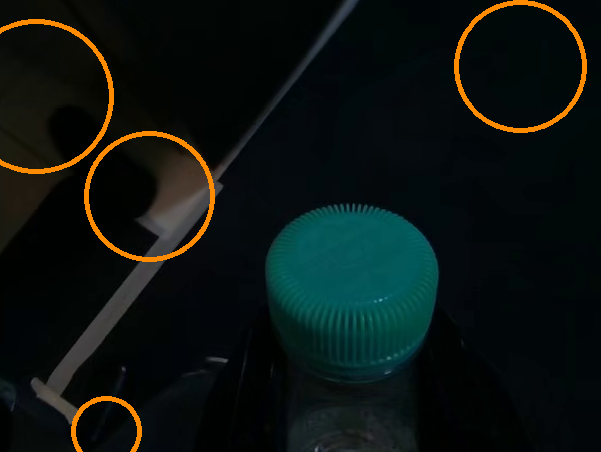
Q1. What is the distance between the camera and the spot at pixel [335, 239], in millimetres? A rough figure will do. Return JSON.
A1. {"value_mm": 75}

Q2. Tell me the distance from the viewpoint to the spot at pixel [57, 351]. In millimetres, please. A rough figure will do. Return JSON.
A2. {"value_mm": 590}

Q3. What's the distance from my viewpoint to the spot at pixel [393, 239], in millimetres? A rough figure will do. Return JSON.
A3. {"value_mm": 75}

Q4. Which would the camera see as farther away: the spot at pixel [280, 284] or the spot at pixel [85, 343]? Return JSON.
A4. {"value": "spot at pixel [85, 343]"}

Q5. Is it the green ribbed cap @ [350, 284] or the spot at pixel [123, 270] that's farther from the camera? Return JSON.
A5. {"value": "spot at pixel [123, 270]"}

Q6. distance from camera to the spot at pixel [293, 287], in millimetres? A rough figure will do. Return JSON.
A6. {"value_mm": 69}

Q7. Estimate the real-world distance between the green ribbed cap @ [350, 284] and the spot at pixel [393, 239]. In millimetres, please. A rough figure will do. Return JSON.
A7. {"value_mm": 12}

